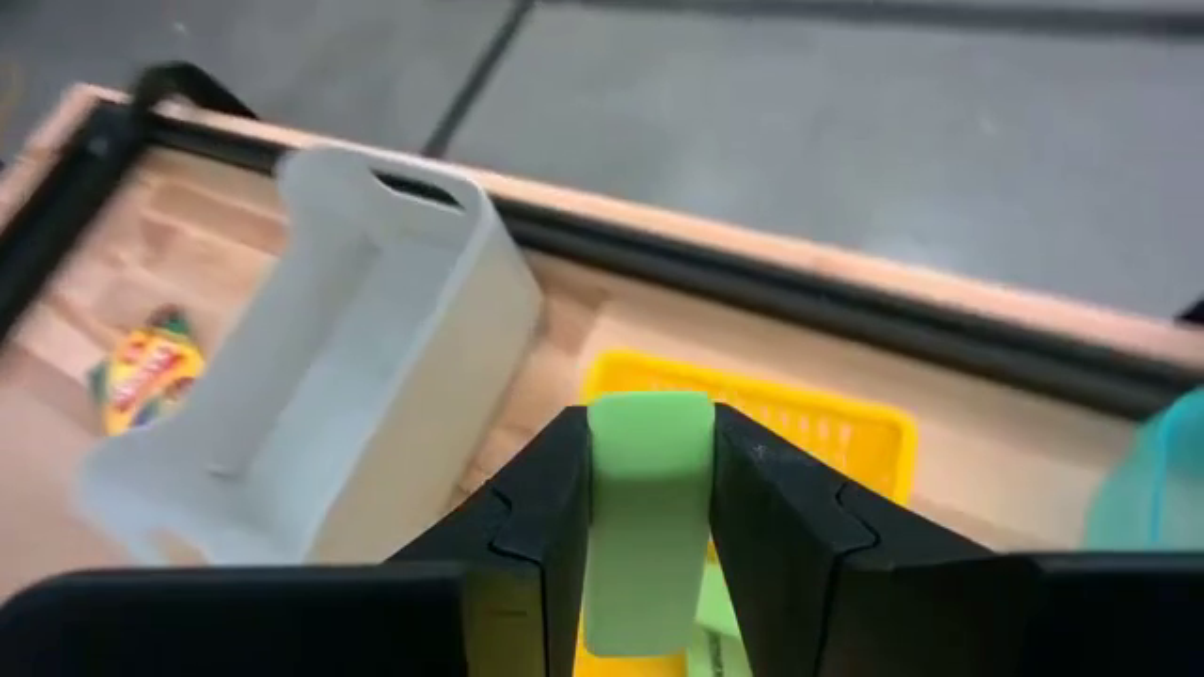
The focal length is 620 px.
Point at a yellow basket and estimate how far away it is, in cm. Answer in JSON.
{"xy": [855, 433], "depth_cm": 20.7}
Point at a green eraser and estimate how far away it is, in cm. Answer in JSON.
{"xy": [649, 425], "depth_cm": 9.7}
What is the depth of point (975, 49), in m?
1.266
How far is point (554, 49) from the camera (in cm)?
164.1
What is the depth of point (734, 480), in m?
0.088
